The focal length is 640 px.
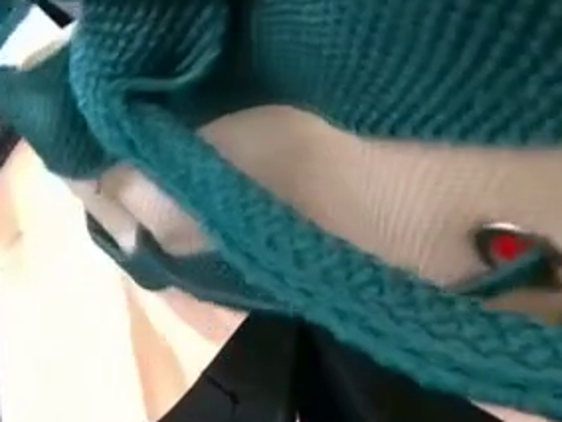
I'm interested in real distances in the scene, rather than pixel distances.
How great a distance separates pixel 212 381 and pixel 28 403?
322mm

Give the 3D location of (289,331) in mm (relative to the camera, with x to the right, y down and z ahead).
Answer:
(1, 17, 88)

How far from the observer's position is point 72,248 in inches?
15.06

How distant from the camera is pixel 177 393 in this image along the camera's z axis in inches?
10.53

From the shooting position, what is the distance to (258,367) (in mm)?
76

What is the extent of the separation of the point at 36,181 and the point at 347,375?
1.419 feet

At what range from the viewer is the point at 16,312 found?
404mm

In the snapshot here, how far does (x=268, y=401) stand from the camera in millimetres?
68

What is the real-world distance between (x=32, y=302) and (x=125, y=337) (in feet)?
0.380

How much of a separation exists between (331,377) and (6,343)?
1.219 ft

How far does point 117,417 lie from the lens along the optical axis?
289 millimetres

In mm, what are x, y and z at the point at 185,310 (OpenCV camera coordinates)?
(-43, 44, 285)

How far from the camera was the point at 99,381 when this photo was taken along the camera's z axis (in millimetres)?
310

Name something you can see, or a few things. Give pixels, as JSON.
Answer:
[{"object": "green woven loop handle", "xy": [329, 296]}]

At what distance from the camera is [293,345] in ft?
0.274
